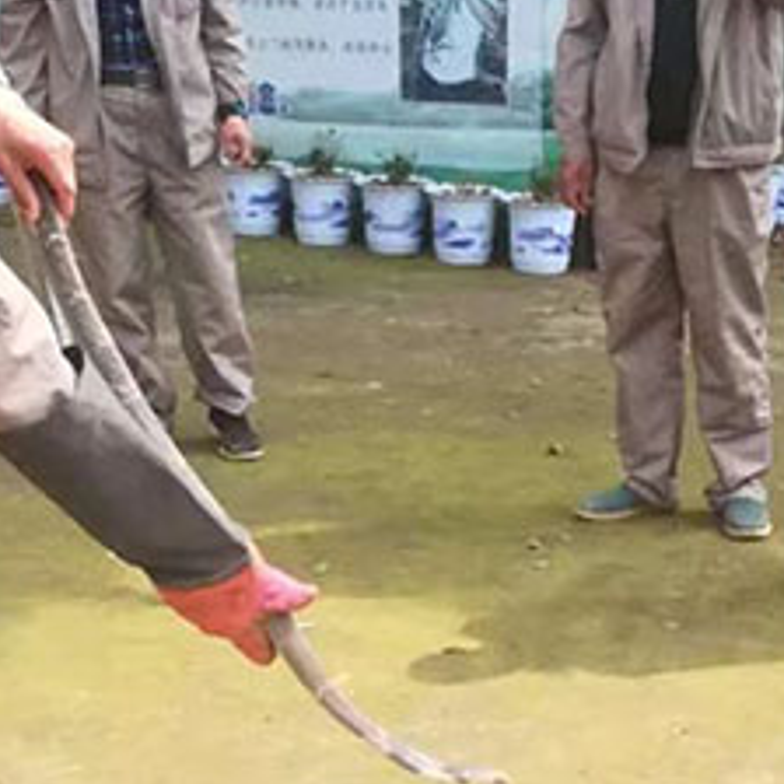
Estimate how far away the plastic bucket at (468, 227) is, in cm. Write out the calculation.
Edge pixels: (464, 186), (464, 268)
Real size ≈ 35.9 cm
Size in the image = 268 - 186 = 82 px
Focal length ≈ 2160 px
Distance from the camera = focal length · real size / size in the image = 2160 · 35.9 / 82 = 945.7 cm
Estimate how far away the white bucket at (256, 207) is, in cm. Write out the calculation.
Edge pixels: (256, 166), (256, 240)
Real size ≈ 34.2 cm
Size in the image = 240 - 166 = 74 px
Distance from the camera = focal length · real size / size in the image = 2160 · 34.2 / 74 = 998.3 cm
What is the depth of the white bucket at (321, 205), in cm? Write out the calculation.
Edge pixels: (321, 174), (321, 248)
Real size ≈ 33.5 cm
Size in the image = 248 - 174 = 74 px
Distance from the camera = focal length · real size / size in the image = 2160 · 33.5 / 74 = 977.8 cm
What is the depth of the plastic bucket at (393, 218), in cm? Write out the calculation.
Edge pixels: (392, 180), (392, 257)
Real size ≈ 34.4 cm
Size in the image = 257 - 180 = 77 px
Distance from the camera = focal length · real size / size in the image = 2160 · 34.4 / 77 = 965.0 cm
